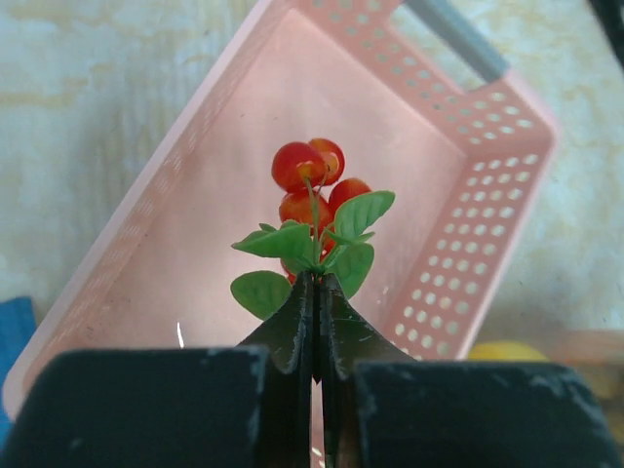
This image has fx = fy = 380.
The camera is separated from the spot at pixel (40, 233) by 0.22 m.
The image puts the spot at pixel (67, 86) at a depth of 0.23 m.
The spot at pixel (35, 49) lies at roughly 0.22 m from the camera.
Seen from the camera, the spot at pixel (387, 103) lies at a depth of 0.30 m.
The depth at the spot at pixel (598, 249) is 0.40 m.
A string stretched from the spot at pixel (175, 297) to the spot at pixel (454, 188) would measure 0.24 m.
